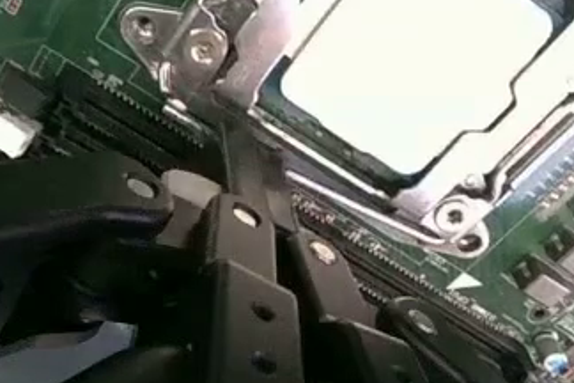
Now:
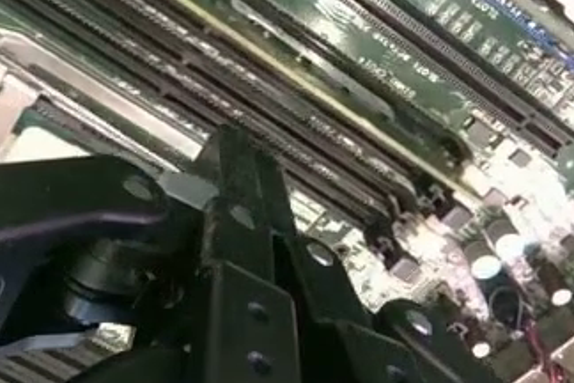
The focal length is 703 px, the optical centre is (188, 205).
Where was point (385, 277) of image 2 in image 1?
out of view
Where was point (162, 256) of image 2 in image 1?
on the gripper
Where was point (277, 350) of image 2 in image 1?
on the gripper
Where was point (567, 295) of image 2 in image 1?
out of view
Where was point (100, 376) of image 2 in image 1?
on the gripper
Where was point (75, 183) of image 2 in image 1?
on the gripper
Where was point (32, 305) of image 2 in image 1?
on the gripper
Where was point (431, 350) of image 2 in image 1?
on the gripper
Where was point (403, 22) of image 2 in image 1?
out of view
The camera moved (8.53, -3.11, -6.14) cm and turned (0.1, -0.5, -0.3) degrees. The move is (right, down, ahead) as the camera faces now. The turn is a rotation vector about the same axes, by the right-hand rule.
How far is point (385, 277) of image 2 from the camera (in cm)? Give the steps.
In image 1: out of view, so can't triangulate
Depth by eye ~ 22.0 cm
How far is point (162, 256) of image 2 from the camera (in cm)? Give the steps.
In image 1: it moves with the camera, so can't triangulate
Depth by eye ~ 11.1 cm
